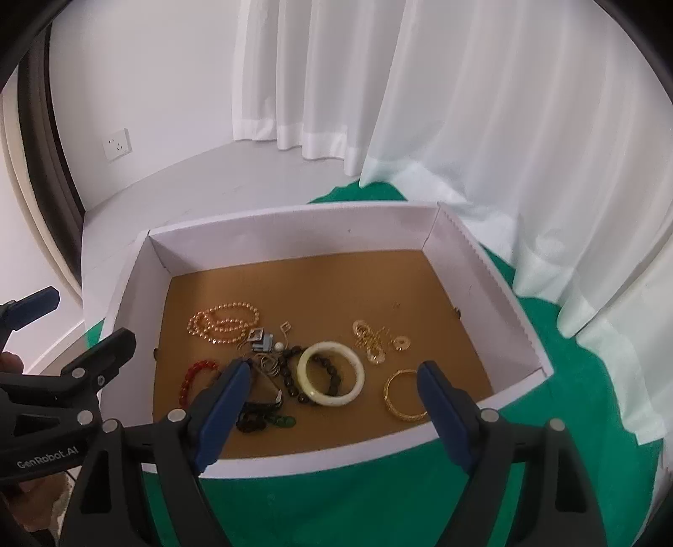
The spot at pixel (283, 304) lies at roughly 35.2 centimetres from the camera.
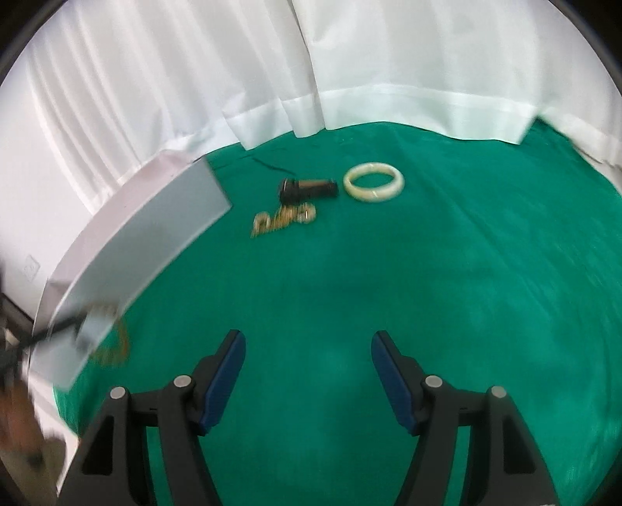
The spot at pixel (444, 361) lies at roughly 13.8 centimetres from the camera.
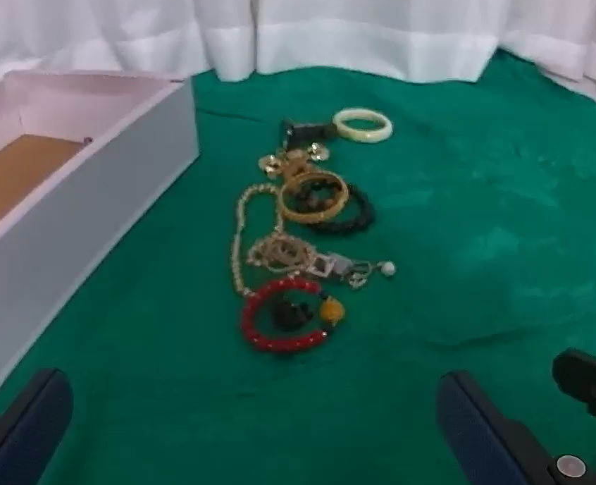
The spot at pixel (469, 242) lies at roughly 37.7 centimetres from the camera.
